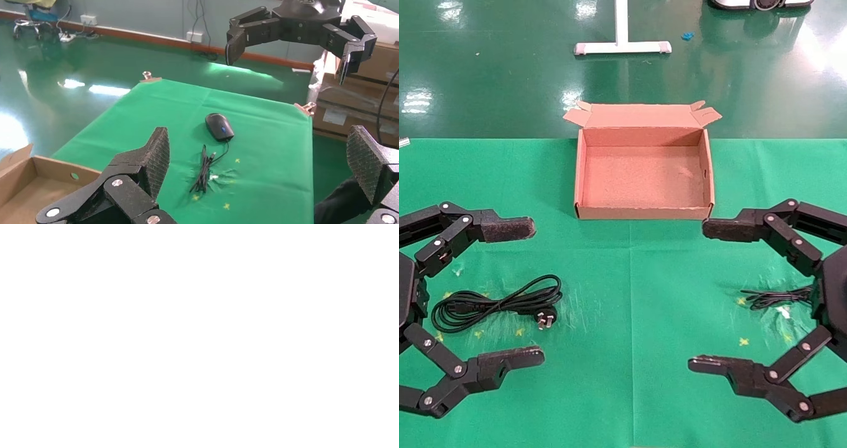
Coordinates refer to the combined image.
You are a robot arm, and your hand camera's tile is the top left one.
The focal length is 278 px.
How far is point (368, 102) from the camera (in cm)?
172.2
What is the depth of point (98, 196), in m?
0.105
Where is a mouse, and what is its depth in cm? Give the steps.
Location: (219, 125)
Edges: (210, 132), (228, 122)
Size in the image = √((228 − 210)² + (132 − 122)²) = 21 px
Actual size ≈ 5.8 cm
Distance = focal length × actual size ÷ size in the image = 278 × 5.8 ÷ 21 = 76.8 cm
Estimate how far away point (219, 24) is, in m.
2.859
